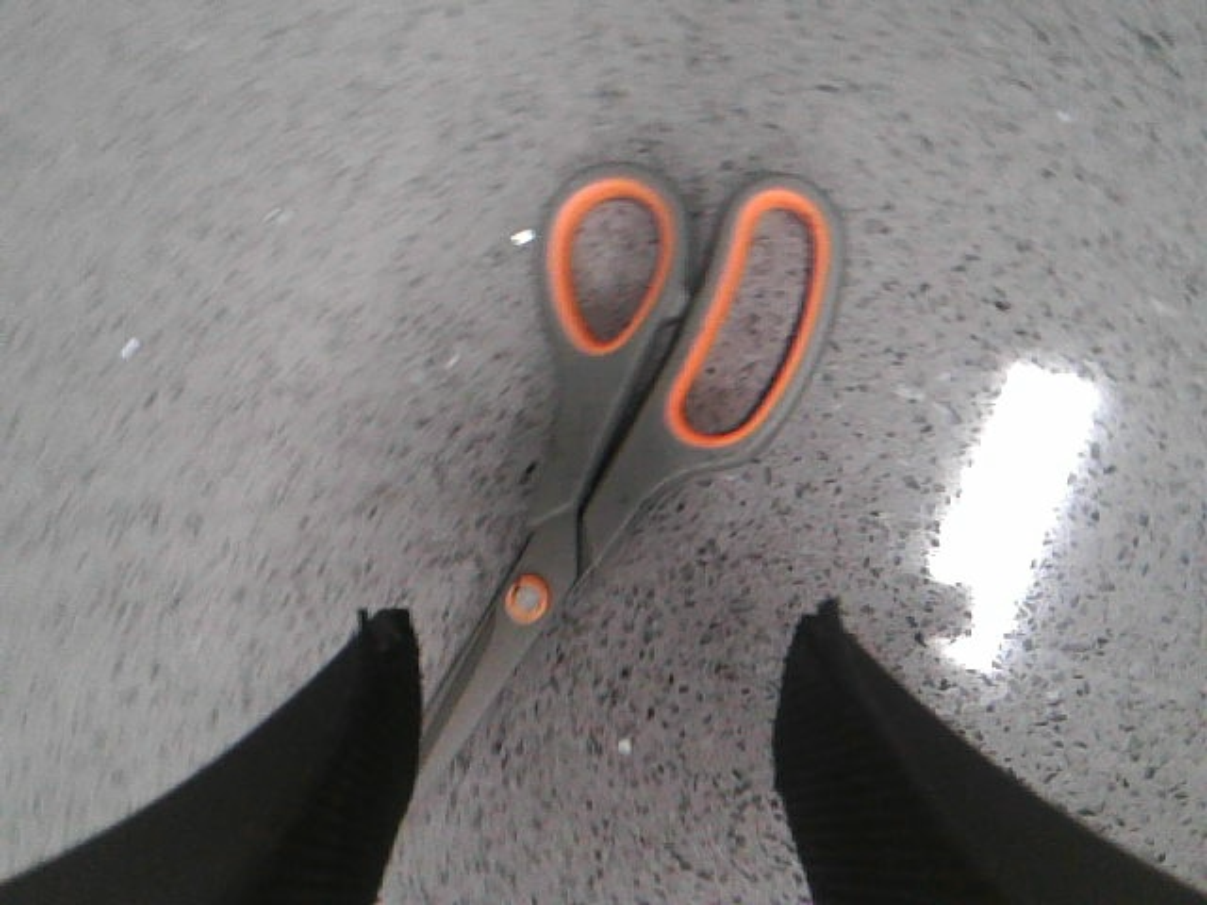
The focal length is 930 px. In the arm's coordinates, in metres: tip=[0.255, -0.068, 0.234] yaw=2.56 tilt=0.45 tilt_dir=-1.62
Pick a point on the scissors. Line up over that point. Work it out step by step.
Scissors: pixel (627, 442)
Going straight down, the gripper lands at: (703, 561)
Offset right in the picture ≈ -0.019 m
Offset up in the picture ≈ 0.029 m
Picture right, in the arm's axes = (cos(yaw), sin(yaw)) = (cos(2.56), sin(2.56)) = (-0.836, 0.549)
Picture up, in the arm's axes = (-sin(yaw), cos(yaw)) = (-0.549, -0.836)
Move = offset right · picture right + offset up · picture up = -0.019 · (-0.836, 0.549) + 0.029 · (-0.549, -0.836) = (0.000, -0.035) m
New position = tip + move = (0.255, -0.068) + (0.000, -0.035) = (0.255, -0.103) m
Length of the move = √(0.000² + (-0.035)²) = 0.035 m
Already lined up (within 0.02 m)? 0.035 ≥ 0.02, so no
